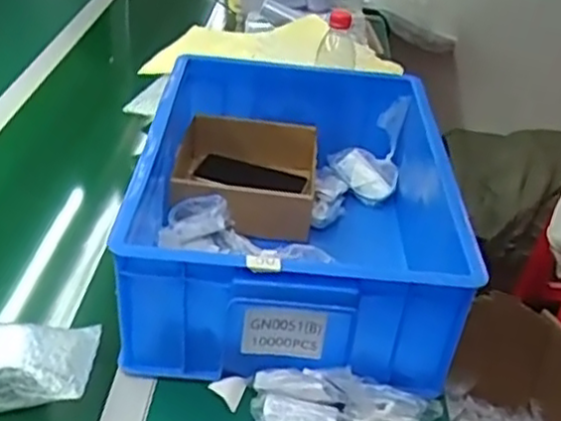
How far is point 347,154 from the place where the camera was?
1023mm

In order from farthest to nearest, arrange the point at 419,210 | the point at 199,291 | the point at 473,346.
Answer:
1. the point at 473,346
2. the point at 419,210
3. the point at 199,291

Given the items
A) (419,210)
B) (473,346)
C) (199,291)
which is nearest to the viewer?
(199,291)

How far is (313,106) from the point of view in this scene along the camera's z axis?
3.302 feet

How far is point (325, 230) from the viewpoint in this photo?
945mm

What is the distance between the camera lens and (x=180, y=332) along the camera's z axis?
700 millimetres

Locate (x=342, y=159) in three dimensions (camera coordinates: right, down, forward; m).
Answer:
(0.088, -0.074, 1.028)

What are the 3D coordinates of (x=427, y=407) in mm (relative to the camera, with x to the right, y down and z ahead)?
(142, 191, 691)

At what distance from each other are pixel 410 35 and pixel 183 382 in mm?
1209

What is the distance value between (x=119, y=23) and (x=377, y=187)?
3.467 ft

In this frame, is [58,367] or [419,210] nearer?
[58,367]

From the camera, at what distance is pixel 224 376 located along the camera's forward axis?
0.72 m

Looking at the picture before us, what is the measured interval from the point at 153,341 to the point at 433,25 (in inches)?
46.20

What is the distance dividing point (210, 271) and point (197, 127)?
0.44 meters

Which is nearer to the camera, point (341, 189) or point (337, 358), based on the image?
point (337, 358)

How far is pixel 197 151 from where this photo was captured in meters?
1.07

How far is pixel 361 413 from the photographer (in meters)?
0.69

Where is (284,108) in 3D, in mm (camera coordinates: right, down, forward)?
(6, -145, 1020)

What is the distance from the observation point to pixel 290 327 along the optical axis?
0.70 metres

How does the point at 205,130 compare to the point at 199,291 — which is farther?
the point at 205,130

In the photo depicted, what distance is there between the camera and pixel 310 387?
0.69 m

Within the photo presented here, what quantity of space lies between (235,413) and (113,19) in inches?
52.78
